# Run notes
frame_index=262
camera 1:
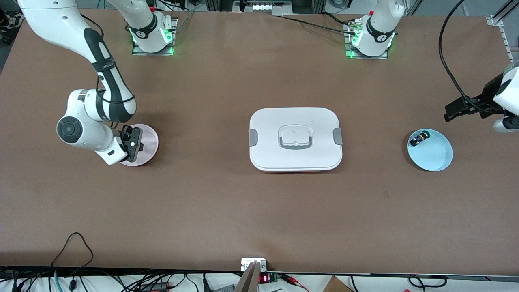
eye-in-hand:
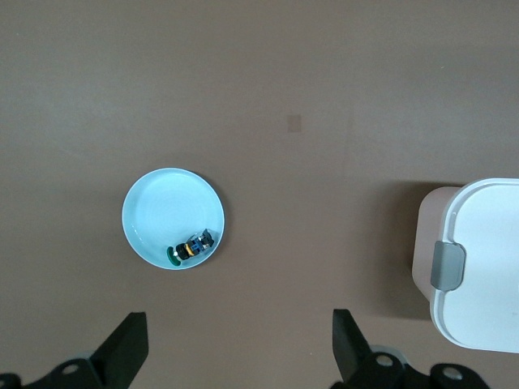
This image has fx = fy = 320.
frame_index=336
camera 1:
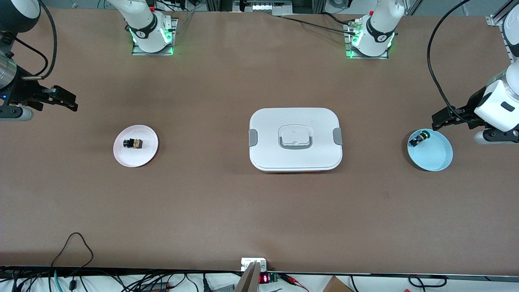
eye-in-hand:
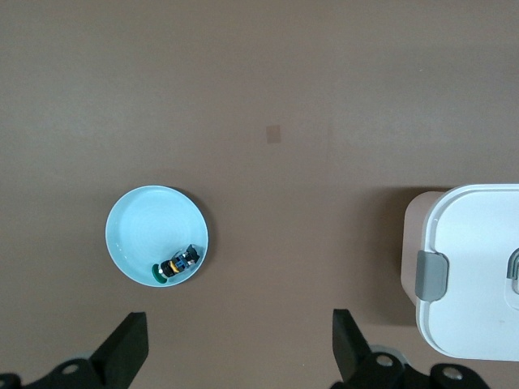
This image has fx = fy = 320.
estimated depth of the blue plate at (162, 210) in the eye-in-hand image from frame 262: 57.5 cm
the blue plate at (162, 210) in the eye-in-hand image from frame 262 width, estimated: 18.7 cm
